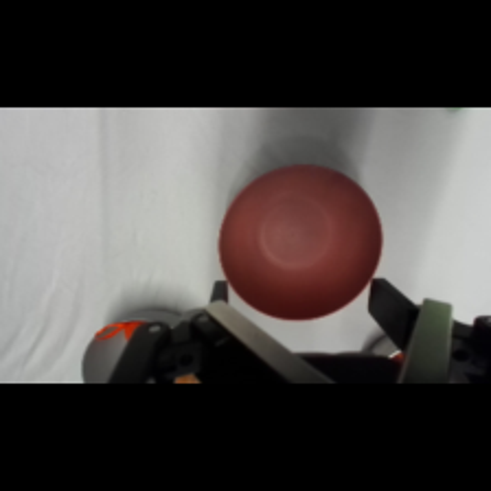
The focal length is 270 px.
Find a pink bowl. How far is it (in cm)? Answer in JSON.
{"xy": [299, 242], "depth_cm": 33.9}
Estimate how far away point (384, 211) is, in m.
0.329
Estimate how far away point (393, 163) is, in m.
0.313
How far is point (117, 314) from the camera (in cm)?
38.9
